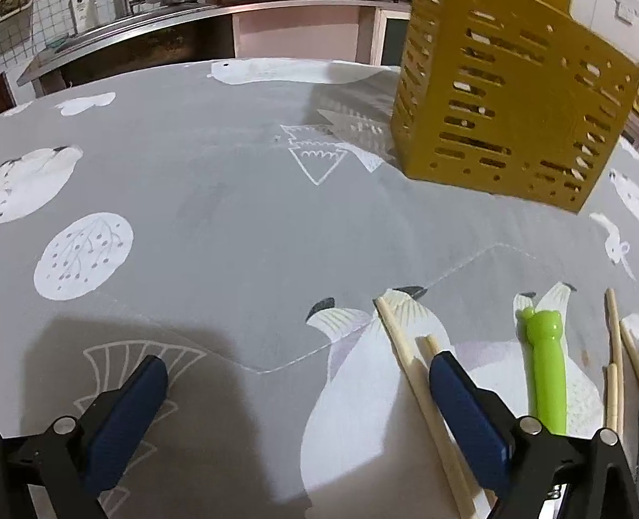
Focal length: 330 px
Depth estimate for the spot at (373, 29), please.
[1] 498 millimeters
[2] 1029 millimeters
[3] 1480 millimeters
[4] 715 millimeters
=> [2] 1029 millimeters
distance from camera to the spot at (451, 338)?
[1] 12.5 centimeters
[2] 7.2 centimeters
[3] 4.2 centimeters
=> [1] 12.5 centimeters
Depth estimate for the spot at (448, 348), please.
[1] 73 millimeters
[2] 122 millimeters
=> [2] 122 millimeters
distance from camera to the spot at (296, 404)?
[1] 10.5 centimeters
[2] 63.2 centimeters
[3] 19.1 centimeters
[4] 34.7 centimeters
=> [1] 10.5 centimeters
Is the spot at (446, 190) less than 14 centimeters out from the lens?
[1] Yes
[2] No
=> [2] No
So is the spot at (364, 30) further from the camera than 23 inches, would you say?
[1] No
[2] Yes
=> [2] Yes
